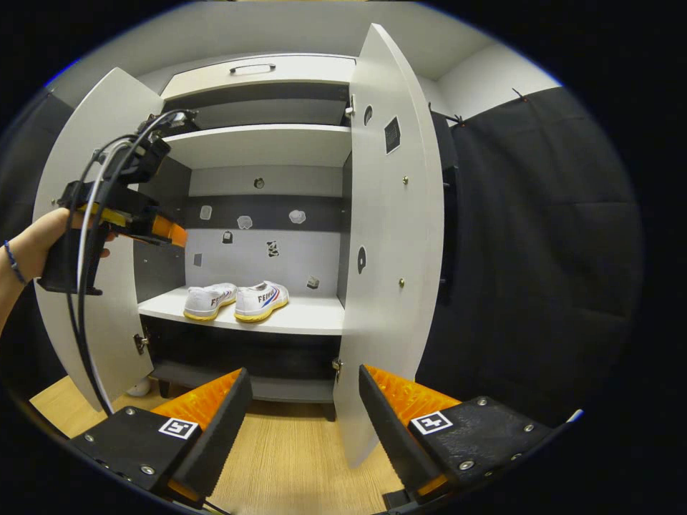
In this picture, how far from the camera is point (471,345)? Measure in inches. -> The range from the camera to point (471,345) is 35 in.
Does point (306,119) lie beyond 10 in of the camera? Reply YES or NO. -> YES
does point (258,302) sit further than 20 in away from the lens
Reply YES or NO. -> NO
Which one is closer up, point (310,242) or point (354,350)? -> Comparing how far point (310,242) and point (354,350) are from the camera, the nearer is point (354,350).
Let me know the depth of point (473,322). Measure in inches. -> Along the camera's viewing axis, point (473,322) is 36 in out.
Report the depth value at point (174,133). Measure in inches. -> Point (174,133) has a depth from the camera of 17 in.
